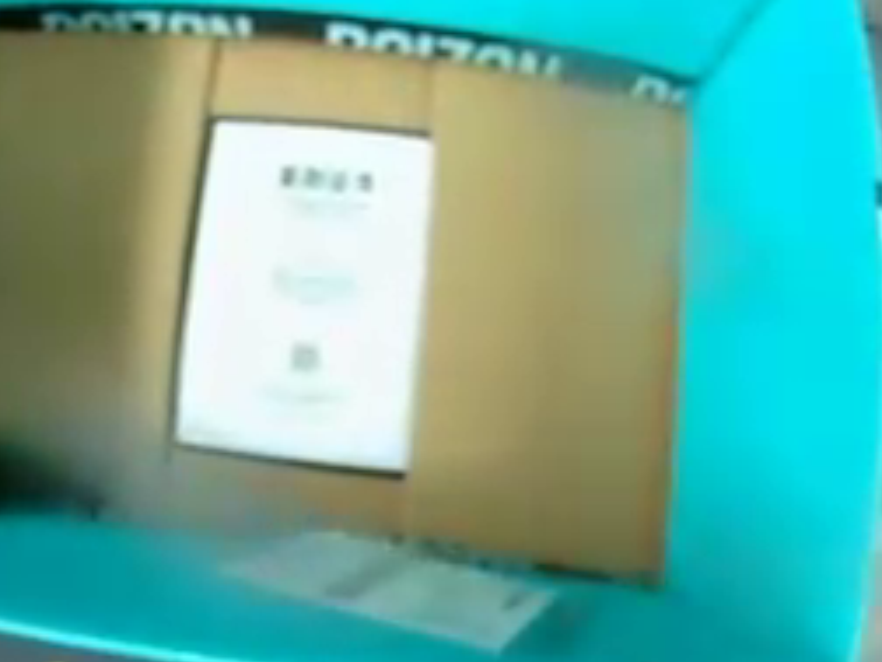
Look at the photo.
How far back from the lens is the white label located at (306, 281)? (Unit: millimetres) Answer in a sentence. The camera sees the white label located at (306, 281) at a depth of 343 millimetres.
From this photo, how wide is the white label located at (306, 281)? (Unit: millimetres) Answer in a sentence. The white label located at (306, 281) has a width of 109 millimetres.
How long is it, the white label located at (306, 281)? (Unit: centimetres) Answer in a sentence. The true length of the white label located at (306, 281), not its pixel size, is 16.1 centimetres.
